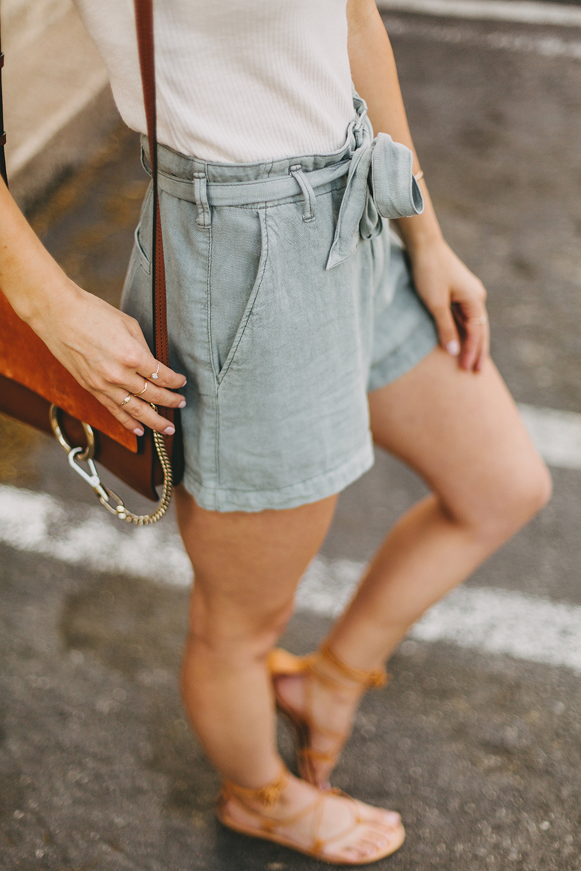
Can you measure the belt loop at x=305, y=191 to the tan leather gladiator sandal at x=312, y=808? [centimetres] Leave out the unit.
78.8

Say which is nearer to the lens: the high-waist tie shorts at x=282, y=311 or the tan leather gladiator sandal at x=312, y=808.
high-waist tie shorts

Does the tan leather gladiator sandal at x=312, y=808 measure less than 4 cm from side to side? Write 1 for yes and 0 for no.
0

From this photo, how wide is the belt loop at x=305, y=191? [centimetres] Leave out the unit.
0.9

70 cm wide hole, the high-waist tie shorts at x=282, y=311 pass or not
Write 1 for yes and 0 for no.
1

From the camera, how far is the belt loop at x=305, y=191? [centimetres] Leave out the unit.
90.8

